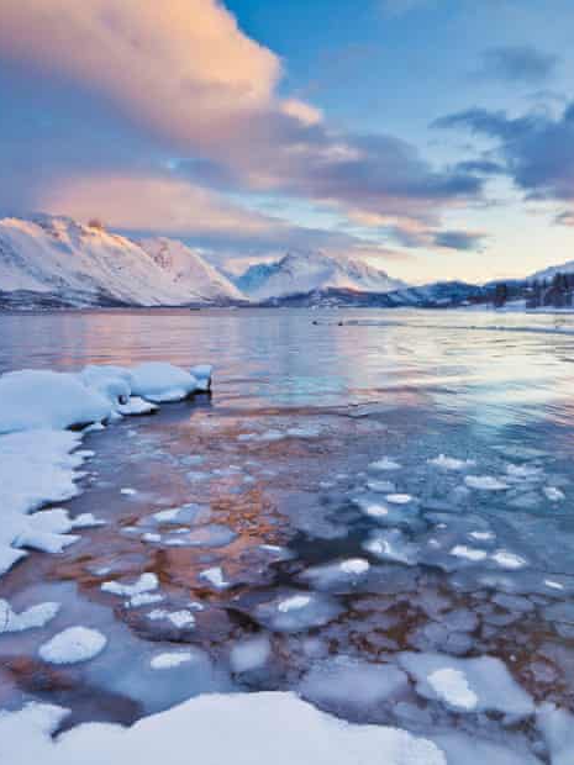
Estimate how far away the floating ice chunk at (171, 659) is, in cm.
424.2
